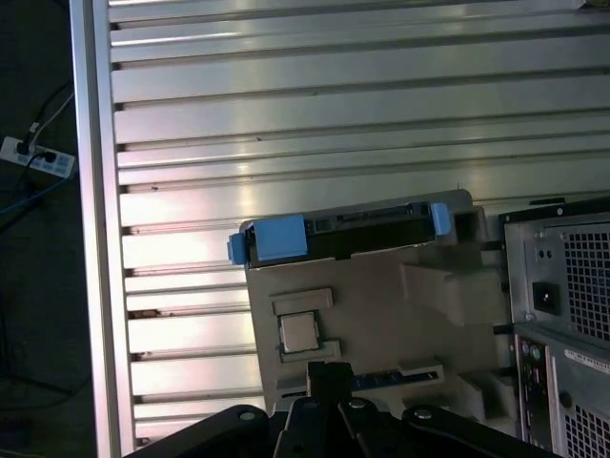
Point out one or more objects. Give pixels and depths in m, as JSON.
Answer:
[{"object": "disk", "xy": [372, 222], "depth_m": 0.201}]

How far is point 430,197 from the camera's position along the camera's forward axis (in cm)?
35.3

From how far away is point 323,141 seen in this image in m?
0.359

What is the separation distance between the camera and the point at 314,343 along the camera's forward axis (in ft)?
1.098

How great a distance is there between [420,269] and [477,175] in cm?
12.9

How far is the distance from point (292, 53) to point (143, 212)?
0.208 metres

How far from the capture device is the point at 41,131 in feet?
3.960

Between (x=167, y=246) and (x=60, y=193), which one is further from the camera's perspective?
(x=60, y=193)

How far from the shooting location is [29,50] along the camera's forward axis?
1.223 m

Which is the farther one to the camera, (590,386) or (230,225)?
(230,225)

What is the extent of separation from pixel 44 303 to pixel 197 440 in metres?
1.365

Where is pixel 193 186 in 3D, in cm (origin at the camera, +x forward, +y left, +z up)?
(36.2, 10.5, 4.6)

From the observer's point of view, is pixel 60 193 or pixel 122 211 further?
pixel 60 193

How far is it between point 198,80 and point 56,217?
1.087 m

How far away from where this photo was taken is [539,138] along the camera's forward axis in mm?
358

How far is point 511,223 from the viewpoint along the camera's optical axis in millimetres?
344

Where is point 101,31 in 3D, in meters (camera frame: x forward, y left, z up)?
(0.361, 0.196, 0.197)

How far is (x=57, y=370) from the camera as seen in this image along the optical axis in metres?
1.186
